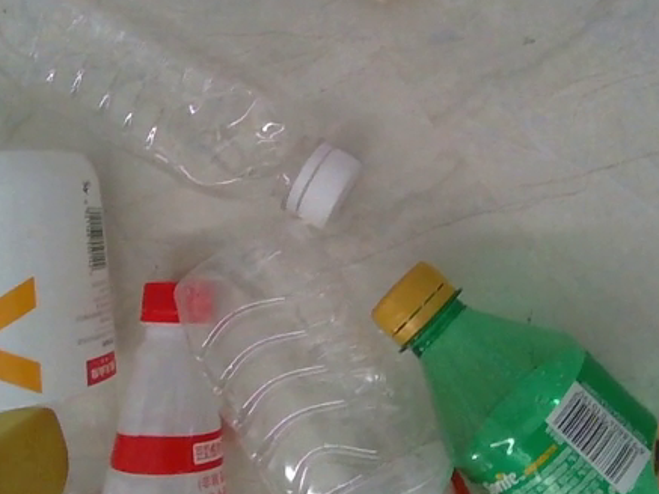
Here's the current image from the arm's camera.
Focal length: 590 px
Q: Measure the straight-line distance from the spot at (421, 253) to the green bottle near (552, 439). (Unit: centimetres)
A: That's roughly 9.3 centimetres.
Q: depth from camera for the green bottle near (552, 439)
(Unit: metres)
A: Somewhere near 0.181 metres.
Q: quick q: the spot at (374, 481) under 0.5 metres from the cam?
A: Yes.
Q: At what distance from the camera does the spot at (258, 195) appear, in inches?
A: 10.0 inches or so.
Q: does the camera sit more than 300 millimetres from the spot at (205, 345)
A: No.
